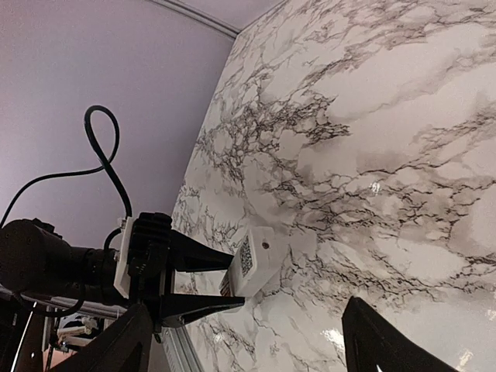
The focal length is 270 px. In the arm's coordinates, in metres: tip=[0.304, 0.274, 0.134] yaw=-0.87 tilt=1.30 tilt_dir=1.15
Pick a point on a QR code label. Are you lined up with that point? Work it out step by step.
QR code label: at (246, 260)
Going straight down, the gripper lands at: (399, 310)
Error right in the picture ≈ -0.078 m
Error up in the picture ≈ 0.054 m
Picture right, in the arm's axes = (cos(yaw), sin(yaw)) = (cos(-0.87), sin(-0.87)) = (0.645, -0.764)
Picture up, in the arm's axes = (-sin(yaw), cos(yaw)) = (0.764, 0.645)
Move = error right × picture right + error up × picture up = -0.078 × (0.645, -0.764) + 0.054 × (0.764, 0.645) = (-0.009, 0.094) m
Goal = tip + move = (0.304, 0.274) + (-0.009, 0.094) = (0.295, 0.368) m
Length of the move = √((-0.009)² + 0.094²) = 0.094 m
Lined up (within 0.02 m)? 0.094 ≥ 0.02, so no
